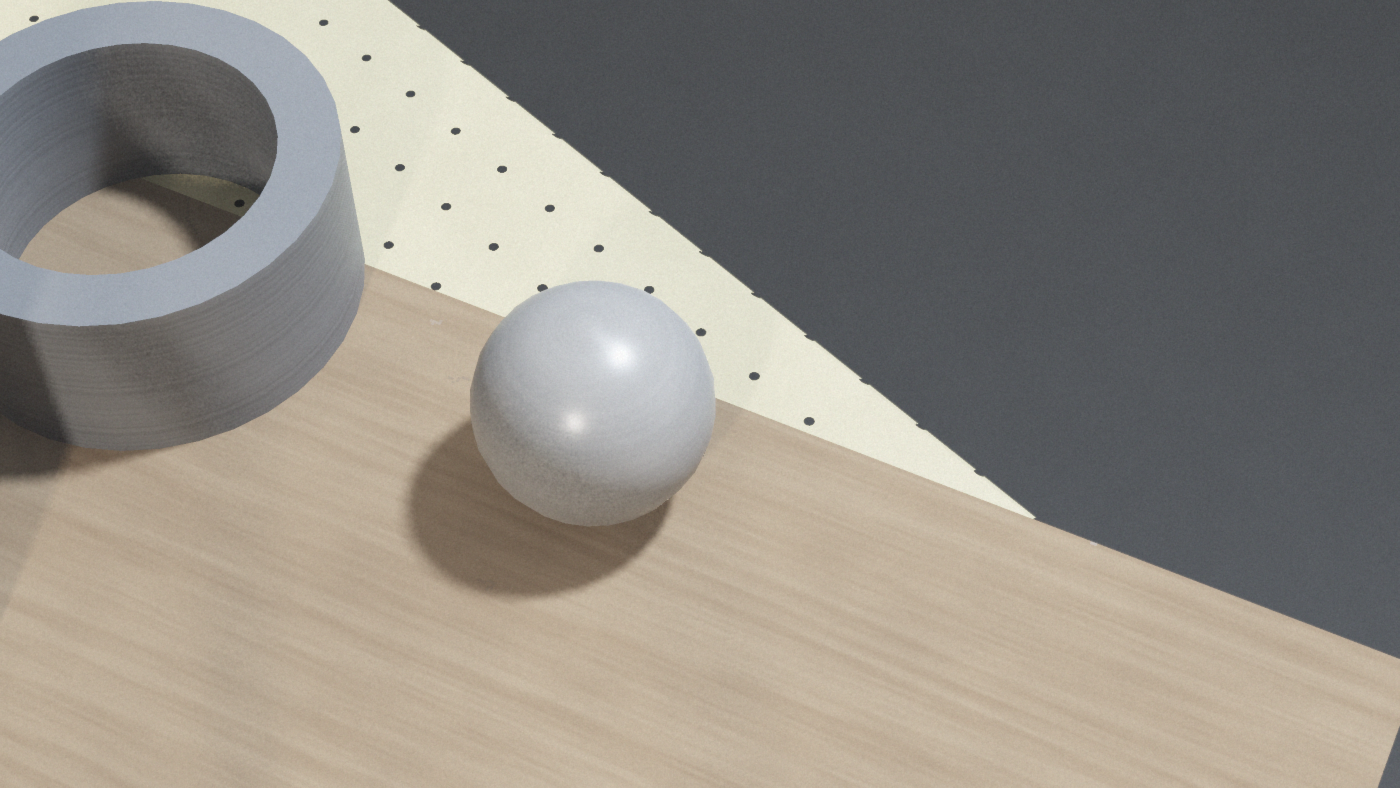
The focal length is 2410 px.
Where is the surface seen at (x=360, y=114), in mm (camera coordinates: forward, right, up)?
(653, -92, 76)

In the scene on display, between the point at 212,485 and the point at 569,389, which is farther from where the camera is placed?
the point at 212,485

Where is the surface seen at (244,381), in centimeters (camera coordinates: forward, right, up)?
(57.8, -10.9, 0.3)

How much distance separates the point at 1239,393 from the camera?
5.650ft

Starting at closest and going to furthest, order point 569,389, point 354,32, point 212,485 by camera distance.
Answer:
point 569,389 → point 212,485 → point 354,32

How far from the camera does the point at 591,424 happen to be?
0.528 metres

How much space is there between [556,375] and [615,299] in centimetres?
2.4

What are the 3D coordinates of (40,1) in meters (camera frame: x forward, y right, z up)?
(0.681, -0.187, 0.111)

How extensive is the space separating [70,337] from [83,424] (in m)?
0.034

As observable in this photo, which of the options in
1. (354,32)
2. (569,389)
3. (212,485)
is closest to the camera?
(569,389)

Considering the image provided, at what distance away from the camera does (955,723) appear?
0.536m

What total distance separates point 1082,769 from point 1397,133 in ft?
4.760

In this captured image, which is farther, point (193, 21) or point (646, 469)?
point (193, 21)

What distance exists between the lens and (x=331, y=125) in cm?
58.4

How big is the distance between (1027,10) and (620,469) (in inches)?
58.86

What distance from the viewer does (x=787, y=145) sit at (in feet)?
6.150

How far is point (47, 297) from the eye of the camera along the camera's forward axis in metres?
0.552

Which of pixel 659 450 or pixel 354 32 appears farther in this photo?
pixel 354 32

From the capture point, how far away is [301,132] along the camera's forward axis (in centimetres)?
58.3

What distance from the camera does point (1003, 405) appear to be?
1718 mm

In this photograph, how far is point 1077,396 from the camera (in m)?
1.722

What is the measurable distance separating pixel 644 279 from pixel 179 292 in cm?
12.3

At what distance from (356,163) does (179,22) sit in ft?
0.204
